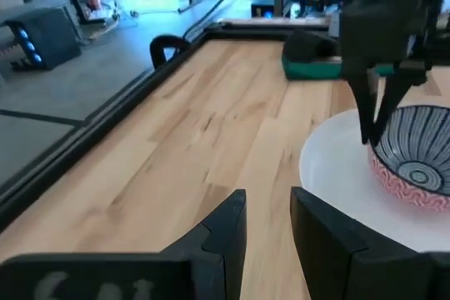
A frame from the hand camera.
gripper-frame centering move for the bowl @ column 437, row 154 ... right by 8.1 inches / down by 1.9 inches
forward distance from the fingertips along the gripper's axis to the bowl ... 7.2 inches
